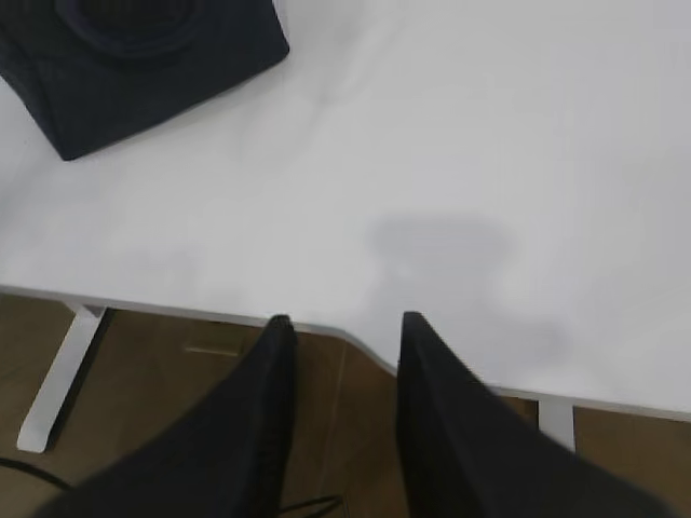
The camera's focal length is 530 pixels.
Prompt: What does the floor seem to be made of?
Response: Wood, or something wood-like.

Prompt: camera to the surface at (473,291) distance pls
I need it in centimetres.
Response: 37.9 cm

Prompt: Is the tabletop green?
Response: No, it's white.

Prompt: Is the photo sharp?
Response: No, it looks somewhat soft, and the gripper fingers are blurry.

